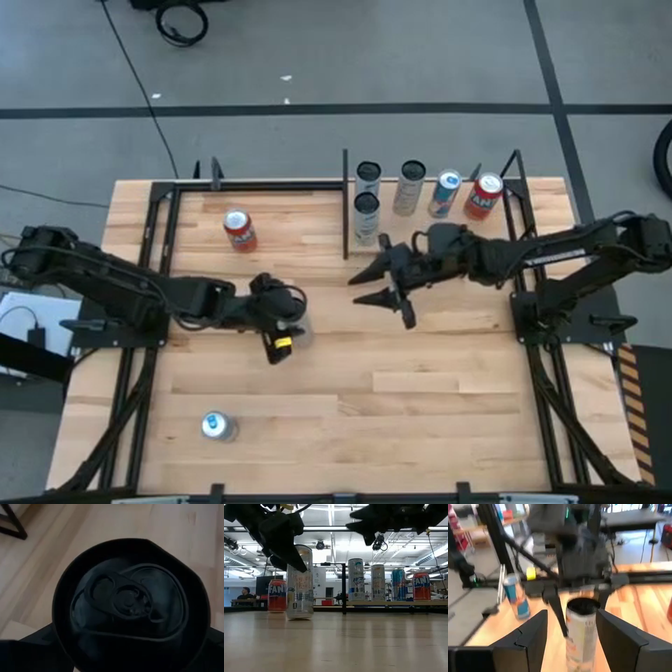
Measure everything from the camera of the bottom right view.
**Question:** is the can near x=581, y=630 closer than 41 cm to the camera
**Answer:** yes

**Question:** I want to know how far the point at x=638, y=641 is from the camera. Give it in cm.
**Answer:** It's about 6.1 cm away.

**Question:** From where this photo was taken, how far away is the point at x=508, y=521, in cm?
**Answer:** The point at x=508, y=521 sits about 210.5 cm away.

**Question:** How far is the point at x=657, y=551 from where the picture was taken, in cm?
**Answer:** The camera is 289.0 cm from the point at x=657, y=551.

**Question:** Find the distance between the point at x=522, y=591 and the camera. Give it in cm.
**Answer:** About 44.0 cm.

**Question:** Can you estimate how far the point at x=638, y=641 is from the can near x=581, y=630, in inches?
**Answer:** Roughly 6.9 in.

